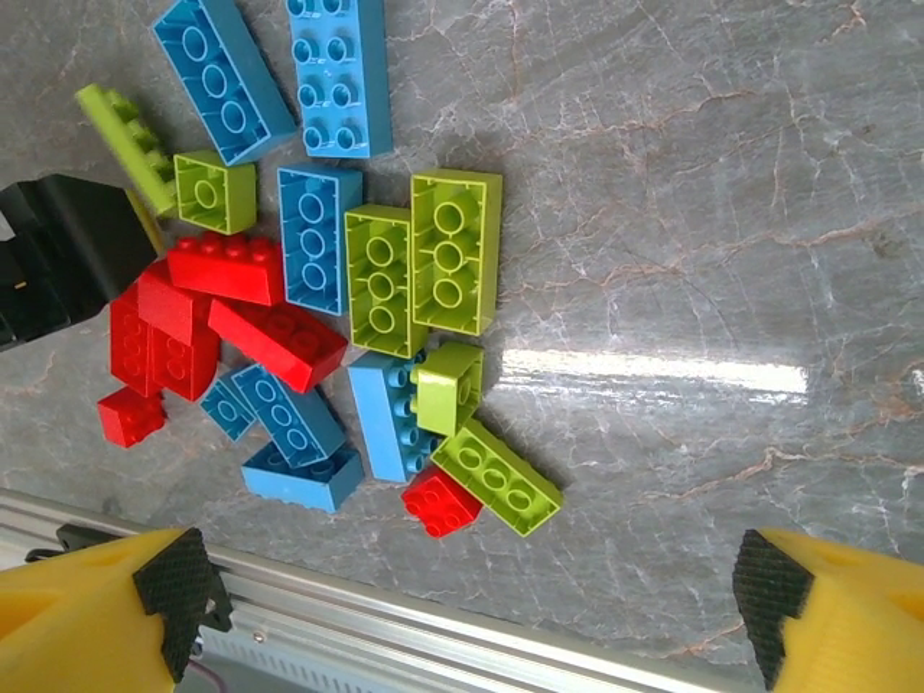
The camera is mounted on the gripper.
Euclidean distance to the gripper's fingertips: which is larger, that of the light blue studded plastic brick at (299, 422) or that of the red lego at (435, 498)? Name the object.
The light blue studded plastic brick
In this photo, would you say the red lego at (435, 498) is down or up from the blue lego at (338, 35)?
Down
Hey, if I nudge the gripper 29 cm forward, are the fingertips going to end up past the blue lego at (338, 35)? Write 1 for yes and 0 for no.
1
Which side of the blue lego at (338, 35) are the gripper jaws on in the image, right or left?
Right
